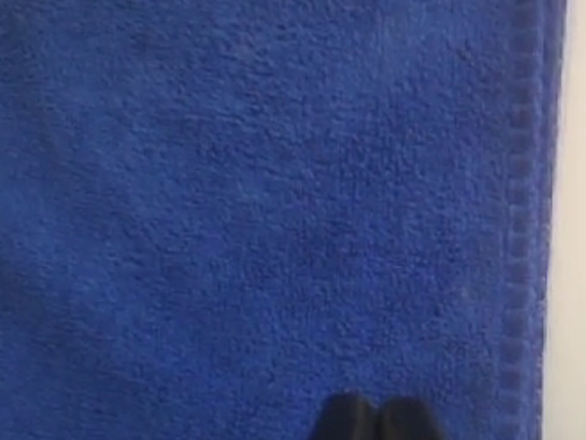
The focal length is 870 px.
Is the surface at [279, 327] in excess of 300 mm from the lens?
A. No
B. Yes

A

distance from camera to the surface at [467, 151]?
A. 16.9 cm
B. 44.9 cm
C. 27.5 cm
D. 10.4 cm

A

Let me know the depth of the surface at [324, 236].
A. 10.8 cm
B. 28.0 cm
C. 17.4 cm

C

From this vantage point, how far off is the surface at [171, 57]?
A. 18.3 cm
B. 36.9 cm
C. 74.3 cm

A

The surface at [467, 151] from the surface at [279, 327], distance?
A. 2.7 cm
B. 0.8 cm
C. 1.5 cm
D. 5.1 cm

D

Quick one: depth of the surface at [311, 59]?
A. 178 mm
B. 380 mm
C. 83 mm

A

